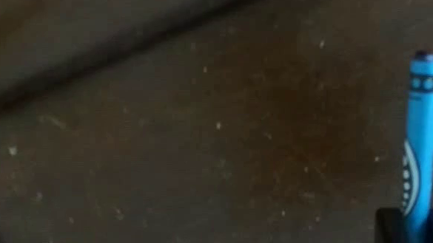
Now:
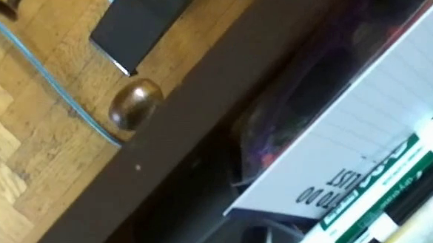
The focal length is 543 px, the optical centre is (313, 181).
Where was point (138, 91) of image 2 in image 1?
out of view
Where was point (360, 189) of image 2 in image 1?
out of view
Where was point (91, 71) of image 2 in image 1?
out of view
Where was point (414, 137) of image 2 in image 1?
out of view
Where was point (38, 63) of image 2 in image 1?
out of view
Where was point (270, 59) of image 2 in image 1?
out of view
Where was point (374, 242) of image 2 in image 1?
out of view
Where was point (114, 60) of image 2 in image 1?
out of view
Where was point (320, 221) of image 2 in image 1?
out of view
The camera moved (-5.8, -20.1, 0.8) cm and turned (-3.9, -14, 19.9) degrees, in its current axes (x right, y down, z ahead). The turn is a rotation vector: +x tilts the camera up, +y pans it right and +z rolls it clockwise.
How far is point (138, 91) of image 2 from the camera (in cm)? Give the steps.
Match in image 1: out of view, so can't triangulate
Estimated depth: about 24.2 cm
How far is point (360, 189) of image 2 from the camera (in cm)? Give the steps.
Match in image 1: out of view, so can't triangulate
Estimated depth: about 25.9 cm
